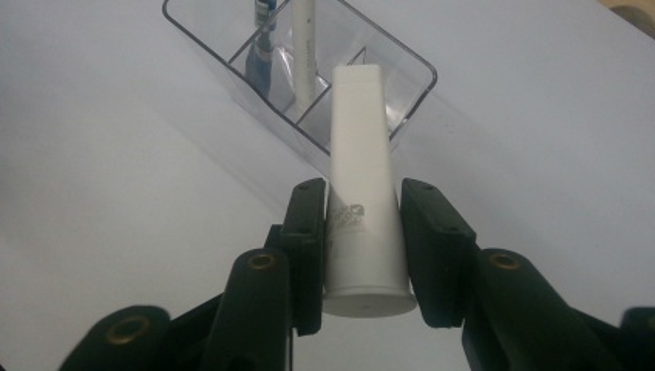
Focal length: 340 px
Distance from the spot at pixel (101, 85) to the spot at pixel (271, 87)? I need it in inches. approx. 5.5 inches
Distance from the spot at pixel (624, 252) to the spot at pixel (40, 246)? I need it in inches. approx. 16.9 inches
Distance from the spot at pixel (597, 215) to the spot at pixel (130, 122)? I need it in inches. approx. 14.2 inches
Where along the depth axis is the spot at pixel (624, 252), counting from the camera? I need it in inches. approx. 9.4 inches
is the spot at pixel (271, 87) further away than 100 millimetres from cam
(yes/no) yes
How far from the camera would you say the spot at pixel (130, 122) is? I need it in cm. approx. 26.3 centimetres
